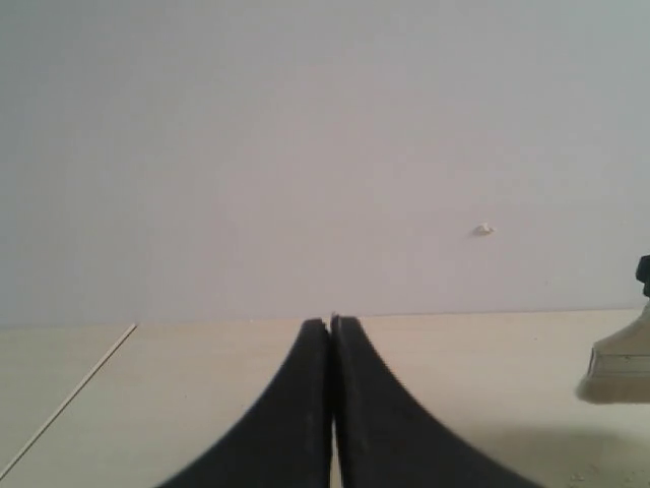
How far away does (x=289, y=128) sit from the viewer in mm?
643

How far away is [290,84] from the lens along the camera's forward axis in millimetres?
622

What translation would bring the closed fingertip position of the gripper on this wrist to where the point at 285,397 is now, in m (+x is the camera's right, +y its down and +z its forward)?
(-0.008, -0.003, -0.037)

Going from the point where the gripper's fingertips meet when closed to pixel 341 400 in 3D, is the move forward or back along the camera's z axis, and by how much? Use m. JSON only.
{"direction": "back", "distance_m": 0.032}

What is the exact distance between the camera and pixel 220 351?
0.674 m

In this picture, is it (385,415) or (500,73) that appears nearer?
(385,415)

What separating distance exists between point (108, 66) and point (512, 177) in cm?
53.0

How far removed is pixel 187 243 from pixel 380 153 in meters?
0.302

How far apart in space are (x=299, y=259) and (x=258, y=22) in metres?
0.314

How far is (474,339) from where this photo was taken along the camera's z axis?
2.143ft

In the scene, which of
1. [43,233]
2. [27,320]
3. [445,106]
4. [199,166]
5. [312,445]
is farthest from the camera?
[27,320]

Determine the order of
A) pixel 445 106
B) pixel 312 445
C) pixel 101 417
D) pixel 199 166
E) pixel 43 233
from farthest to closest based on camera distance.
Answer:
pixel 43 233
pixel 199 166
pixel 445 106
pixel 101 417
pixel 312 445

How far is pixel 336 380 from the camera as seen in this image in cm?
9.4

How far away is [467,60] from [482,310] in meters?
0.345

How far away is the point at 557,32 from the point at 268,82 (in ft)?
1.120

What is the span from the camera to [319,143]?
64.8cm

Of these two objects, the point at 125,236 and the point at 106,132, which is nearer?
the point at 106,132

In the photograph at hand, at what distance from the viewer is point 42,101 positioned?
0.652 metres

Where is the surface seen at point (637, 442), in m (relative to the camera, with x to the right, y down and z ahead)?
(0.285, 0.201, 0.457)

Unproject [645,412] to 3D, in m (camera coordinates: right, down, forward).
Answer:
(0.317, 0.187, 0.496)

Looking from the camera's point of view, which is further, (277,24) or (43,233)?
(43,233)

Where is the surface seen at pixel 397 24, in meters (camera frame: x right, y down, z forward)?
(0.087, -0.229, 0.586)

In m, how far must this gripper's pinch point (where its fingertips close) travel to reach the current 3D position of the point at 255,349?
0.578

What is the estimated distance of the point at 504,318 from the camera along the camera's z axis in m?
0.701

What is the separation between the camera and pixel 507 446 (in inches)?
18.34

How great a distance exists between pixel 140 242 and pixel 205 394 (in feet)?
0.830

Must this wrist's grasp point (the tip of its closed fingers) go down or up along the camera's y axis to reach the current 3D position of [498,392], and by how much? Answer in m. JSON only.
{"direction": "down", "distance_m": 0.153}
